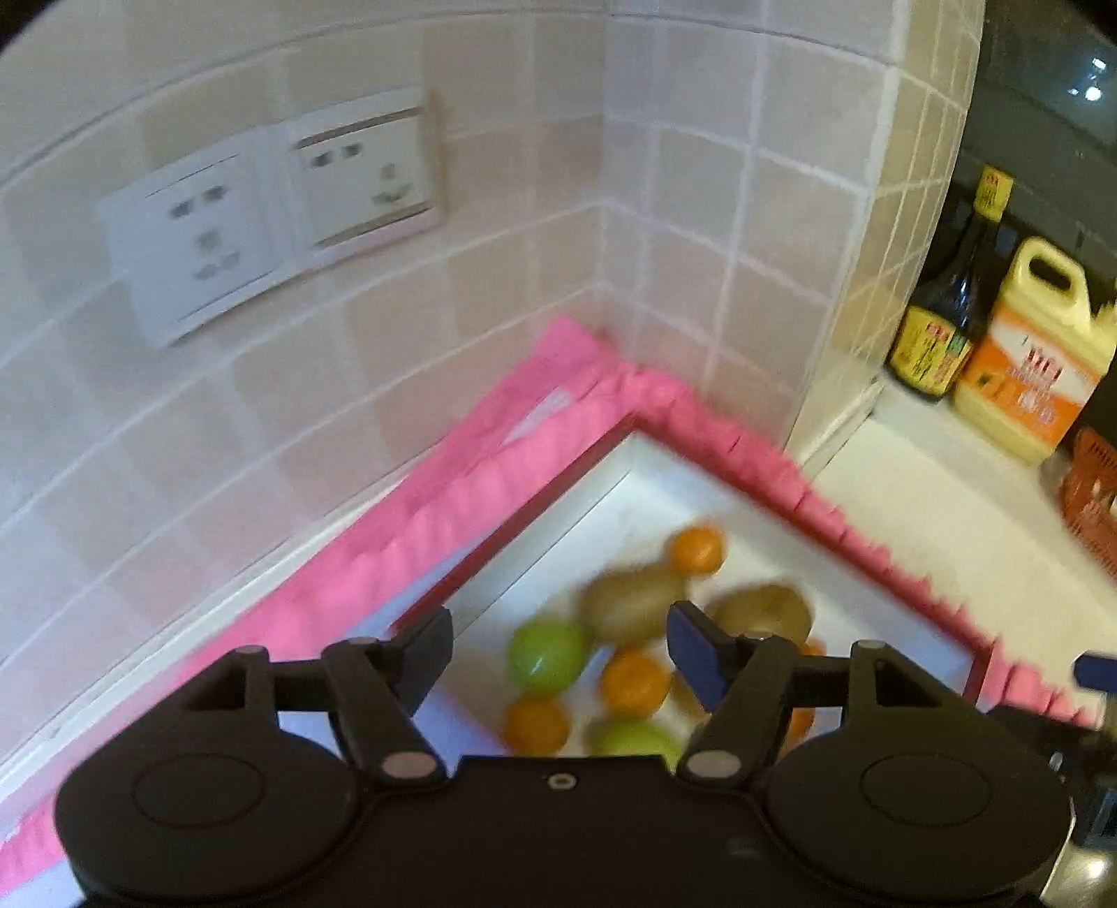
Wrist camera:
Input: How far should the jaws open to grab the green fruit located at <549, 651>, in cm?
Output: 4.4
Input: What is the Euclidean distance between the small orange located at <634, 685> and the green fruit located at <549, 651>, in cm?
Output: 5.1
